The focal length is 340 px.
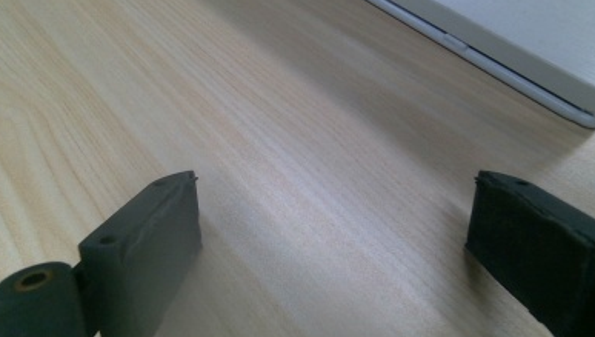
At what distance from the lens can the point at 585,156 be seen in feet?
0.383

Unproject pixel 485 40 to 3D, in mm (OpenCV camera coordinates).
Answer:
(73, -50, 128)

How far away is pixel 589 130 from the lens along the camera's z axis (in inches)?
4.79

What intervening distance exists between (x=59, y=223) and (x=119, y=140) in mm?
34

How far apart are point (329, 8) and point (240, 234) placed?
0.114 metres

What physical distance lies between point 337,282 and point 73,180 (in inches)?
3.80

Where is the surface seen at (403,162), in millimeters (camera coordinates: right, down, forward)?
(38, -2, 118)

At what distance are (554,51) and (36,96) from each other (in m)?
0.200

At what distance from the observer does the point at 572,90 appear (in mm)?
116

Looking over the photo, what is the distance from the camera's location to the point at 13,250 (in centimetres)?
10.6

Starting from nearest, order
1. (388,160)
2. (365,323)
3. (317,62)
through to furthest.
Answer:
(365,323) < (388,160) < (317,62)

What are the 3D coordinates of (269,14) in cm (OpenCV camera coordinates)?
(-1.3, -7.2, 15.6)

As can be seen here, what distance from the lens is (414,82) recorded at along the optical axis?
0.135m

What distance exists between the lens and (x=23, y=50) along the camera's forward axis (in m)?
0.148

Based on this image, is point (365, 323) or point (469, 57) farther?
point (469, 57)

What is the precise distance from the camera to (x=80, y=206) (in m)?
0.113

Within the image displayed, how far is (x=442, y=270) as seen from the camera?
3.94 inches

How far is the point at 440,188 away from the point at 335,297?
0.051 metres

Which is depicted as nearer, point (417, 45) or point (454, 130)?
point (454, 130)

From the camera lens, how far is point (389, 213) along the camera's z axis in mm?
109

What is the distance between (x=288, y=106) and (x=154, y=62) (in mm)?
63

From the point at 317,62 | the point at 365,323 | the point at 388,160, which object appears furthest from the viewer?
the point at 317,62

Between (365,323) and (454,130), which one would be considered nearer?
(365,323)
